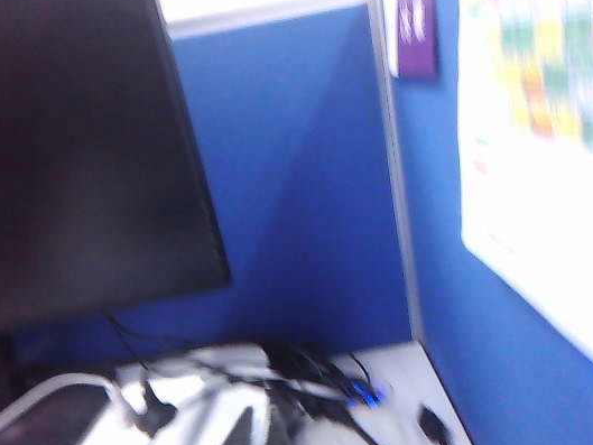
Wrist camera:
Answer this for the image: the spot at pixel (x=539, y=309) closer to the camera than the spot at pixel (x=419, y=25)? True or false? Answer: true
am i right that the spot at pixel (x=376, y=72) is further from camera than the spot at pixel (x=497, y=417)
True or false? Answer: true
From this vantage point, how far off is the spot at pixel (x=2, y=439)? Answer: about 562mm
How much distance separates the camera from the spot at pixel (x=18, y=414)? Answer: about 591mm
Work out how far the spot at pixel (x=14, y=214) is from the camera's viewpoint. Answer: about 465mm
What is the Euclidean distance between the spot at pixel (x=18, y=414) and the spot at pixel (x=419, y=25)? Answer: about 590mm
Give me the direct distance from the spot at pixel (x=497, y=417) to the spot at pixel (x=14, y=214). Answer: about 450mm
